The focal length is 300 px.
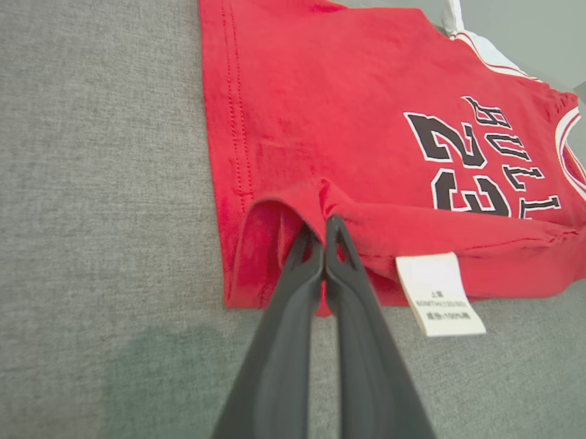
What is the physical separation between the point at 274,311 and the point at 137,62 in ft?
0.479

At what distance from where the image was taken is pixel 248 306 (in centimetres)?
12.6

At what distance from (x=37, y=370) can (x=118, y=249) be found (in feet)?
0.148

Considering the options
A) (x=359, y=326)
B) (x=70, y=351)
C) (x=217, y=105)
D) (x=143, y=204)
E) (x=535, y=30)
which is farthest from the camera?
(x=535, y=30)

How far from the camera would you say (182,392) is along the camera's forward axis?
0.113 meters

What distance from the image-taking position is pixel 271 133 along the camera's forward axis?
0.161 meters

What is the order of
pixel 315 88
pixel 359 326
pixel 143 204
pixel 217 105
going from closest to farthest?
pixel 359 326, pixel 143 204, pixel 217 105, pixel 315 88

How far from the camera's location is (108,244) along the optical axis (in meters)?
0.118

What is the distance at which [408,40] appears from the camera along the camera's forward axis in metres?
0.246

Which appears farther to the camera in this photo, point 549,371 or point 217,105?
point 549,371

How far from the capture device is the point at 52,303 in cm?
10.6

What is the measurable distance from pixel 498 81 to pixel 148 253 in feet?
1.247

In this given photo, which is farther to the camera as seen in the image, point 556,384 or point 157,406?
point 556,384

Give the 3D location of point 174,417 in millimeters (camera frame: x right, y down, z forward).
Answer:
(-42, 71, 110)

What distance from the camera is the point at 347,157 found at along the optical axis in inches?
6.93

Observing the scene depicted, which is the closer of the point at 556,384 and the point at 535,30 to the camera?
the point at 556,384

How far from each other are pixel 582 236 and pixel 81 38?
36.0 centimetres

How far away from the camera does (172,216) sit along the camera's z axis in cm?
13.0

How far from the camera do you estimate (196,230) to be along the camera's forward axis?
13.2 centimetres

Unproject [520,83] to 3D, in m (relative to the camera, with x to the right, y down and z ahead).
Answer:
(0.274, -0.165, 0.329)

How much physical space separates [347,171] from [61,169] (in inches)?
5.26

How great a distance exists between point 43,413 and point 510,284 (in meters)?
0.240

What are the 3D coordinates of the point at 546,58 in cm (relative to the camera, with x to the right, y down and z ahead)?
(71.8, -45.9, 76.1)
